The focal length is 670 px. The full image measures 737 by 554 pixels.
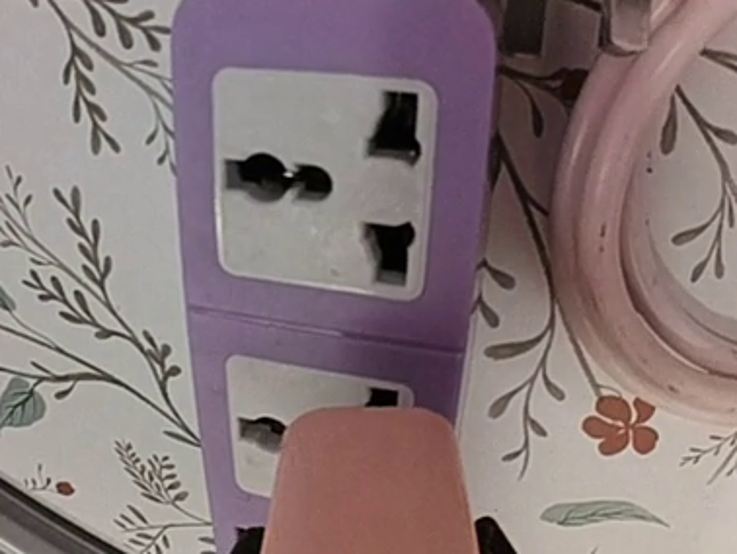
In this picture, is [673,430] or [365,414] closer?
[365,414]

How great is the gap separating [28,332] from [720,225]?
173 millimetres

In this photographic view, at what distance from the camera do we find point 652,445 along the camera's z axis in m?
0.14

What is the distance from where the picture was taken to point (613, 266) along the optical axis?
4.26 inches

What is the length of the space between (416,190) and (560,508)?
0.325ft

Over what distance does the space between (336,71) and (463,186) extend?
2.4 centimetres

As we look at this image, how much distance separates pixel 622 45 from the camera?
0.08 m

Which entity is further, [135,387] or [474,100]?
[135,387]

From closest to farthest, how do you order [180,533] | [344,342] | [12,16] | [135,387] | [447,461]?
[447,461]
[344,342]
[12,16]
[135,387]
[180,533]

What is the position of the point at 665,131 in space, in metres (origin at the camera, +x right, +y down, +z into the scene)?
(0.054, -0.026, 0.111)

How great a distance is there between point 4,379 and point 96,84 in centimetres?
10.2

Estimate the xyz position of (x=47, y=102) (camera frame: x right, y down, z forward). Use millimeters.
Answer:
(-74, -39, 137)

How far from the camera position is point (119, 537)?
0.20 meters

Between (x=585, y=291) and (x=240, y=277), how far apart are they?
5.9 centimetres

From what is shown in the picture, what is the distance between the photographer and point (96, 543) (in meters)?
0.21

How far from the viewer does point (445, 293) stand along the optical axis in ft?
0.33

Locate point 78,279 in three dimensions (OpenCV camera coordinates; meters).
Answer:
(-0.072, 0.002, 0.157)

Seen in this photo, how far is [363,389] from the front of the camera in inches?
4.36

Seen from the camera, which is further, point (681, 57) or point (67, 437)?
point (67, 437)

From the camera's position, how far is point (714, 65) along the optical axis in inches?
4.09

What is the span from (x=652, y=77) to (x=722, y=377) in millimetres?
65

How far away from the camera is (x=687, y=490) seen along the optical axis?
0.14 m

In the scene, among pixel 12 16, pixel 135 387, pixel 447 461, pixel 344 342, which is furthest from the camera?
pixel 135 387
